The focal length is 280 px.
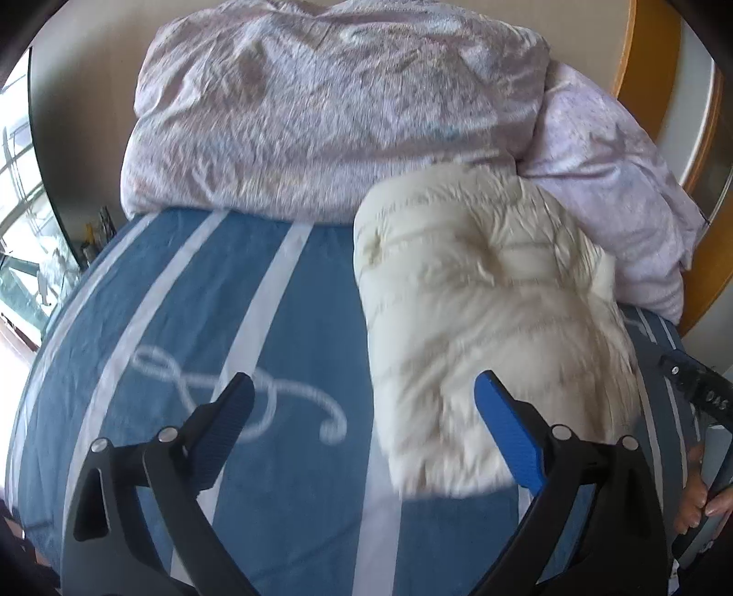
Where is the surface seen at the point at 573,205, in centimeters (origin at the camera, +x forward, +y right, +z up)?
(32.1, 31.4, 14.3)

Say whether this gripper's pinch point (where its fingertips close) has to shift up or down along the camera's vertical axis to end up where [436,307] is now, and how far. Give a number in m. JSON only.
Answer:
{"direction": "up", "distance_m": 0.030}

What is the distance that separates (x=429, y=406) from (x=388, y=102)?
0.320 metres

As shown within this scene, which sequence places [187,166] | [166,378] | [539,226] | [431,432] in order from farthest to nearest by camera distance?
[187,166] → [539,226] → [166,378] → [431,432]

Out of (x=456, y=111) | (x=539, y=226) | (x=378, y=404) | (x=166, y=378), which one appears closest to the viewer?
(x=378, y=404)

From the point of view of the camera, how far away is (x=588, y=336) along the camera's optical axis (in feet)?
0.557

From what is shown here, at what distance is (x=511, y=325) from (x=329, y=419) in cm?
15.6

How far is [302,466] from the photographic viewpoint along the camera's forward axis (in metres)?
0.183

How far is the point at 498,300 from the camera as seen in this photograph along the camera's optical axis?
0.187 meters

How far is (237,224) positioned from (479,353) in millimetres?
338

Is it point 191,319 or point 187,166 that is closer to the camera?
point 191,319

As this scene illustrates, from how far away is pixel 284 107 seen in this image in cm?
28.5

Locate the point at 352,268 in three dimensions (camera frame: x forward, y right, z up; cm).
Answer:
(32.3, -1.5, 3.7)

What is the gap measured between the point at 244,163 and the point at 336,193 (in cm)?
13.3

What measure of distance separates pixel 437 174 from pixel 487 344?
17.1 centimetres

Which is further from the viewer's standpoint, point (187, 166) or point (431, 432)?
point (187, 166)

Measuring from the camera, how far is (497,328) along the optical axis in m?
0.174

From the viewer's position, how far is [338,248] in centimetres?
34.2

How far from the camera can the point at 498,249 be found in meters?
0.231

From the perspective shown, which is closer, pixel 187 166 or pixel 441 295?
pixel 441 295

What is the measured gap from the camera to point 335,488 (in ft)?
0.576

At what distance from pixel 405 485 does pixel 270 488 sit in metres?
0.100

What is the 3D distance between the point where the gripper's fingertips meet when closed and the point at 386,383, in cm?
5.8

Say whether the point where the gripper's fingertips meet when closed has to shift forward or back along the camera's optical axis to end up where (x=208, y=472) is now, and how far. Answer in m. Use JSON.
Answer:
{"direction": "back", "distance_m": 0.067}

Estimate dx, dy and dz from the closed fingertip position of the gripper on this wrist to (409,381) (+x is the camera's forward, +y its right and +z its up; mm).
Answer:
(46, 29, -18)

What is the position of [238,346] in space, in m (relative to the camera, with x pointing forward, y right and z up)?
(0.239, -0.117, -0.043)

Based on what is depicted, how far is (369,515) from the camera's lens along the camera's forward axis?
16.4 centimetres
